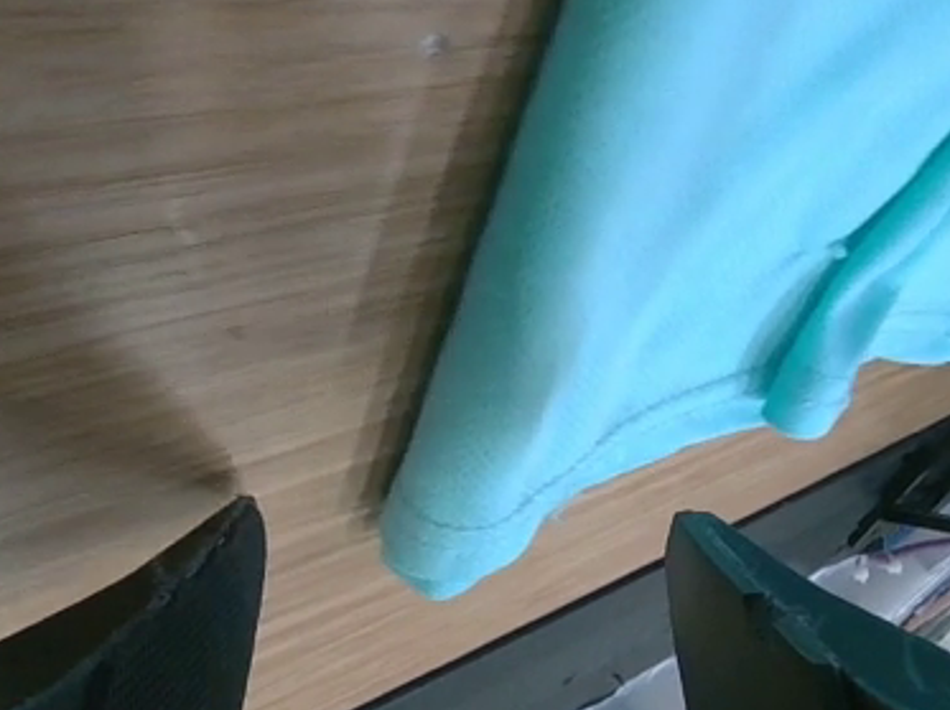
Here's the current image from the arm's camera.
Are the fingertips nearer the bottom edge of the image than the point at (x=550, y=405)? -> yes
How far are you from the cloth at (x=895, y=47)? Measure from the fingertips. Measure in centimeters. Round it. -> 10 cm
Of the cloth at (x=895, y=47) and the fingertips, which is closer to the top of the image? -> the cloth at (x=895, y=47)
